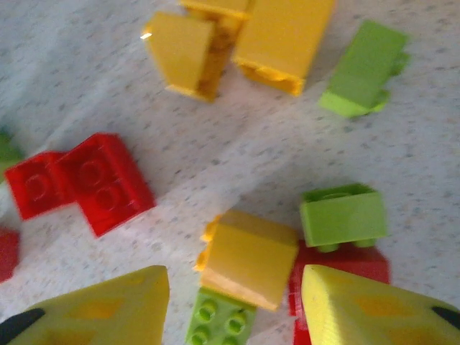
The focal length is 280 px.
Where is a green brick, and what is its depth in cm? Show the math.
Pixel: (223, 320)
Endpoints: (192, 314), (250, 331)
Size in pixels = sqrt((250 - 192)^2 + (331 - 314)^2) = 60 px
Actual size: about 3.1 cm
Depth = focal length * actual size / size in pixels = 280 * 3.1 / 60 = 14.5 cm
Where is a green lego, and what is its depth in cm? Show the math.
Pixel: (374, 57)
Endpoints: (340, 59), (385, 82)
Size in pixels = sqrt((385 - 340)^2 + (82 - 59)^2) = 51 px
Actual size: about 1.9 cm
Depth = focal length * actual size / size in pixels = 280 * 1.9 / 51 = 10.4 cm
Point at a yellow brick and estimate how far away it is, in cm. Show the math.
Pixel: (245, 264)
Endpoints: (208, 245), (290, 272)
Size in pixels = sqrt((290 - 208)^2 + (272 - 245)^2) = 86 px
Actual size: about 3.8 cm
Depth = focal length * actual size / size in pixels = 280 * 3.8 / 86 = 12.4 cm
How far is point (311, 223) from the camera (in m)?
0.119
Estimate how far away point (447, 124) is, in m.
0.133
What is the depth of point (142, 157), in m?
0.165
